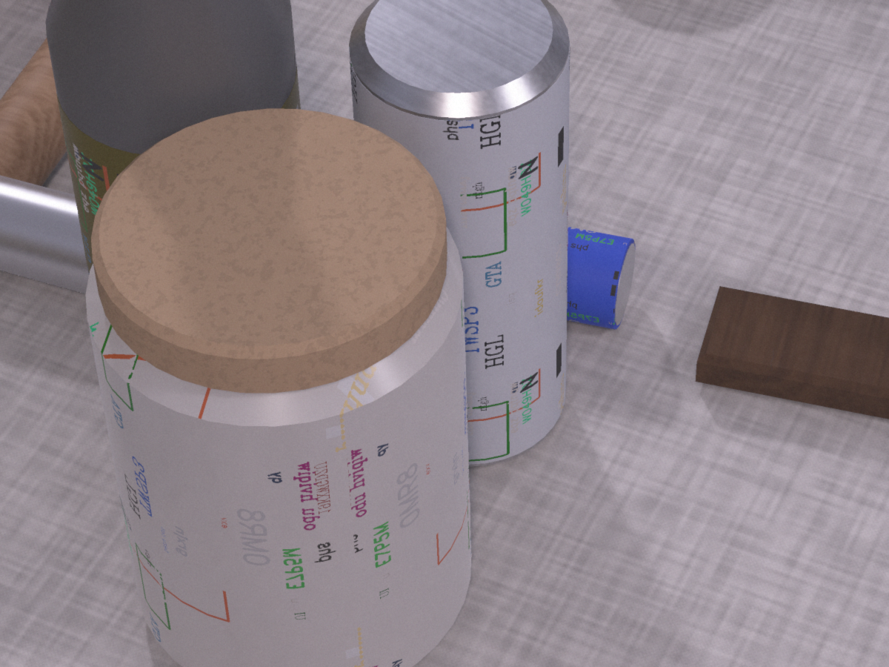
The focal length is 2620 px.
- In terms of distance from the camera, does pixel (x=22, y=119) exceed the jar at (x=285, y=392)? Return a boolean.
- true
- In terms of distance from the camera, does the can at (x=491, y=182) exceed pixel (x=38, y=101)? Return a boolean.
- false
- In terms of distance from the camera, does pixel (x=803, y=132) exceed pixel (x=270, y=230)? Return a boolean.
- true
